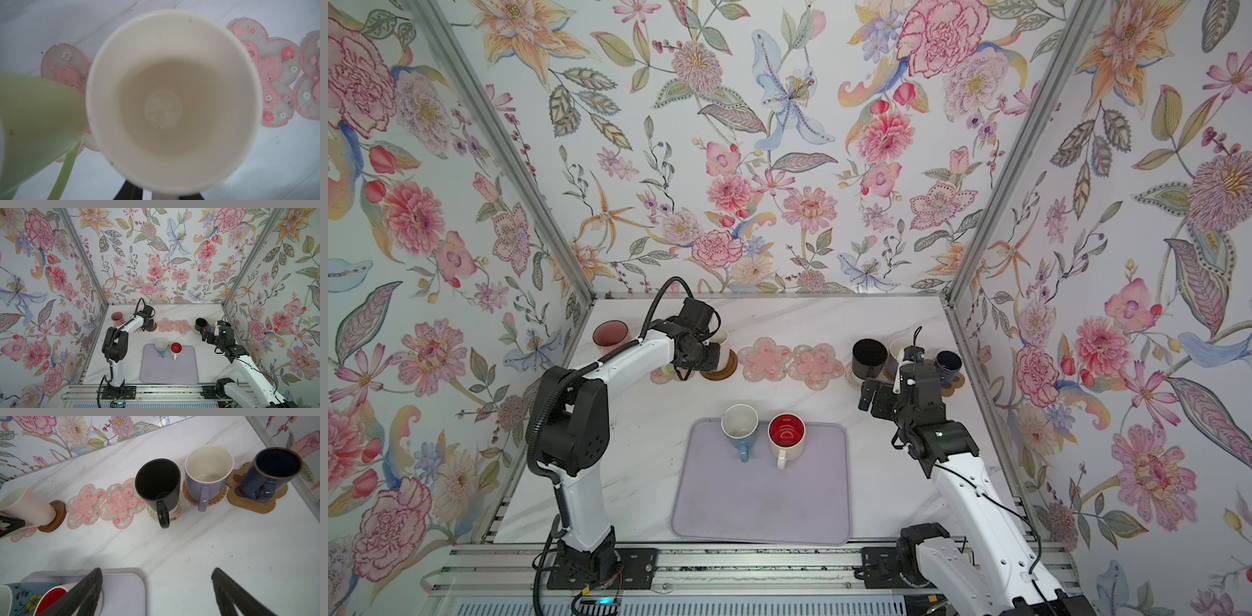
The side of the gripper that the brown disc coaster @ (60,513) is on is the left.
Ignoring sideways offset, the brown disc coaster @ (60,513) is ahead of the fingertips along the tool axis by 11.0 inches.
